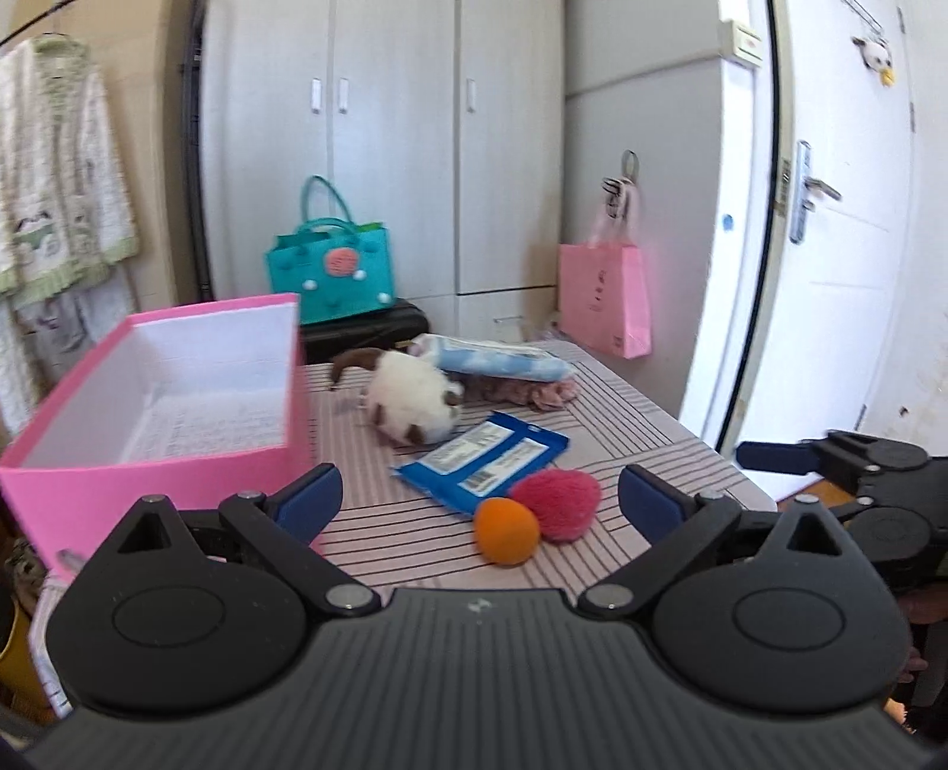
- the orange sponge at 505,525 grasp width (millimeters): 42
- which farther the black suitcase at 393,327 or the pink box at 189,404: black suitcase
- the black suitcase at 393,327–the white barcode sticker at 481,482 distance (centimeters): 80.0
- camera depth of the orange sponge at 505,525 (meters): 0.262
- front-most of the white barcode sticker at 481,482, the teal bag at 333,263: white barcode sticker
